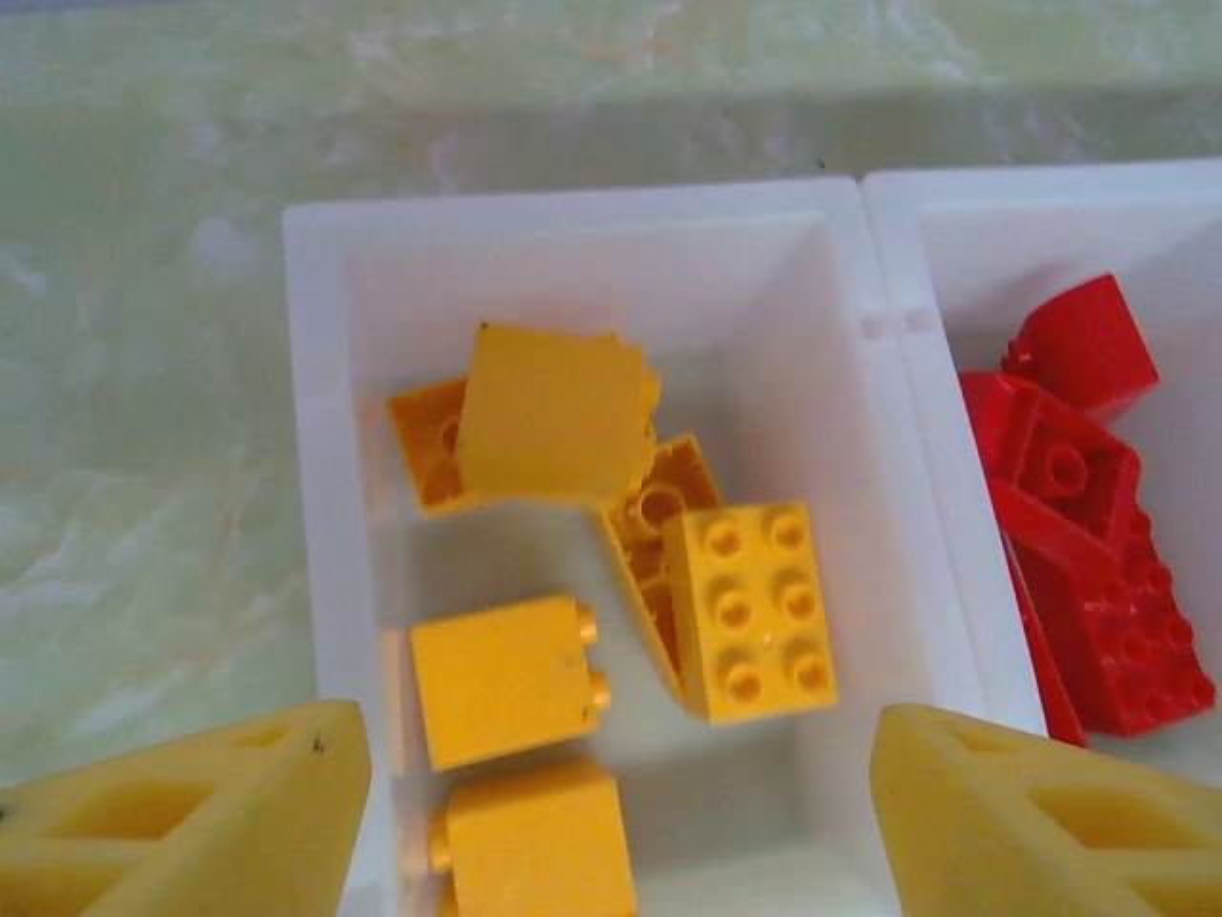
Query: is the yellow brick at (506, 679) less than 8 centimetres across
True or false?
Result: True
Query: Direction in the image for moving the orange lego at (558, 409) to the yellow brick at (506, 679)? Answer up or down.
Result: down
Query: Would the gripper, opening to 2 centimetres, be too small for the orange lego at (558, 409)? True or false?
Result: True
